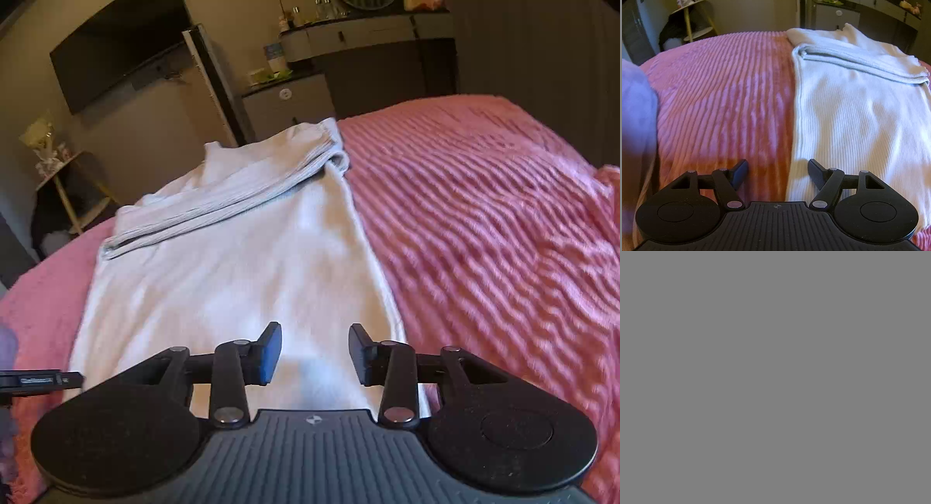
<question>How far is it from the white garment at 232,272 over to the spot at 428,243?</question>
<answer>6.9 inches</answer>
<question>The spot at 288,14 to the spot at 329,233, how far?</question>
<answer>62.2 inches</answer>
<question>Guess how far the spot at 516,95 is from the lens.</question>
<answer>33.6 inches</answer>
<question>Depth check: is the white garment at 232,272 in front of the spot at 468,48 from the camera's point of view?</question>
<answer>Yes</answer>
